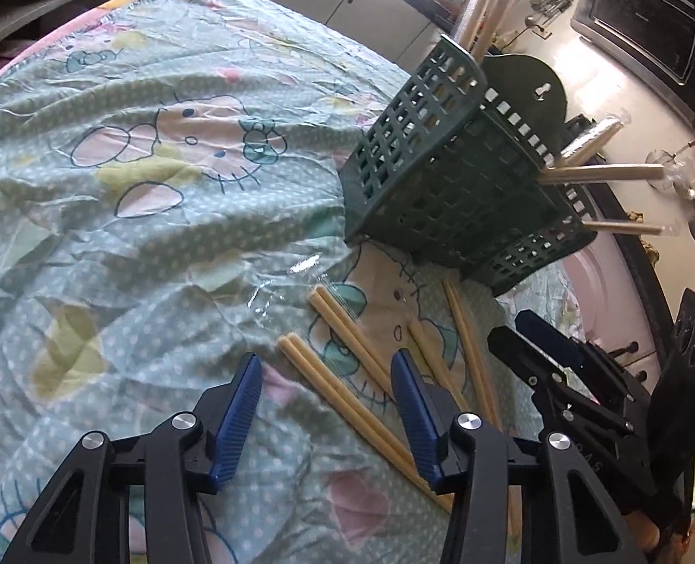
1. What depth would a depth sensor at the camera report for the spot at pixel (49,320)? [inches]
3.1 inches
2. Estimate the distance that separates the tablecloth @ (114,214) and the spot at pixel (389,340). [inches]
5.9 inches
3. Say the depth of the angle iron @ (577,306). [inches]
I can't answer that: there isn't an angle iron in the photo.
